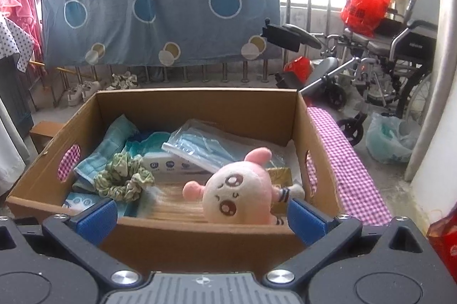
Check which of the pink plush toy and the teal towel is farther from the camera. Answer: The teal towel.
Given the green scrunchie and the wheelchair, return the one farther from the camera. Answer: The wheelchair.
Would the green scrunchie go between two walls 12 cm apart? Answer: Yes.
